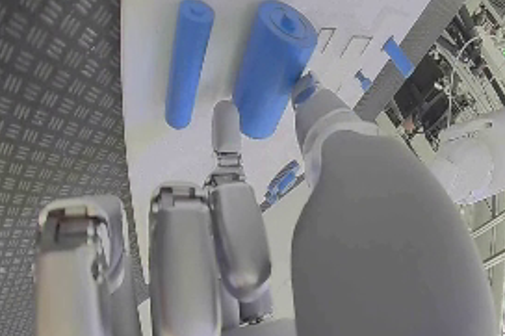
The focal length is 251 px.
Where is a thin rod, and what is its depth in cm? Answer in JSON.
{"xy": [188, 63], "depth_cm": 9.3}
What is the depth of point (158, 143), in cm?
14.3
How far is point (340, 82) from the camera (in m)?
0.27
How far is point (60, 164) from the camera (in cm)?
9.6
